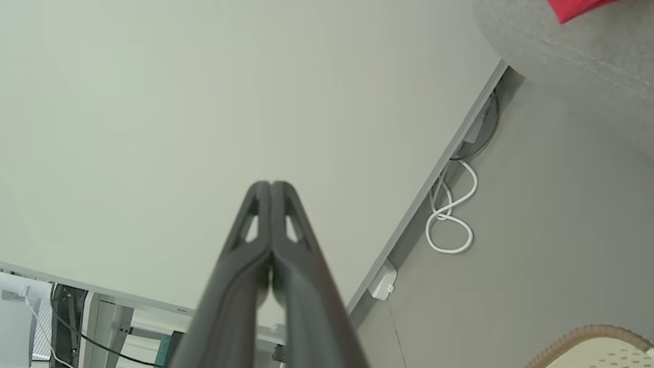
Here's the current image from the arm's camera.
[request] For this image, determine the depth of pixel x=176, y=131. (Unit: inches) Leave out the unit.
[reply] 29.0
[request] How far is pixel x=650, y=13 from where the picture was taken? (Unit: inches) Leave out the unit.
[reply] 8.1
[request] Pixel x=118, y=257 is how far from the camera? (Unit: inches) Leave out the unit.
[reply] 35.0
